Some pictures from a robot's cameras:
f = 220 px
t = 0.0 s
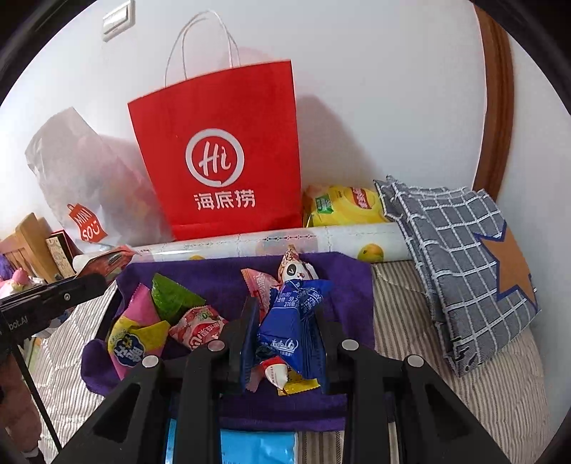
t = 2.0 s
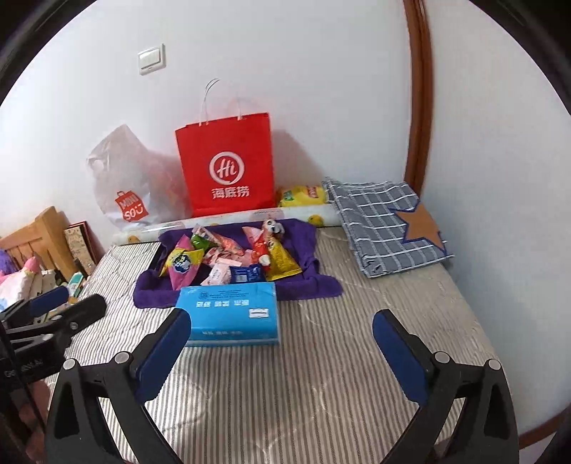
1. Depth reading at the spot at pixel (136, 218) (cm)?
~50.1 centimetres
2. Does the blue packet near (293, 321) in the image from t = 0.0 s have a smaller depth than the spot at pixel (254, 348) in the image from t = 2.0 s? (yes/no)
yes
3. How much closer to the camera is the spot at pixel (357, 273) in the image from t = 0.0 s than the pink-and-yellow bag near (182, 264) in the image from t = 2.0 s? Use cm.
11.1 centimetres
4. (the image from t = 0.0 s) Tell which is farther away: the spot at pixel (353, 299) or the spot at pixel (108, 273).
the spot at pixel (353, 299)
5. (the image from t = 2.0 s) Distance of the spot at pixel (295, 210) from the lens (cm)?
~53.4 centimetres
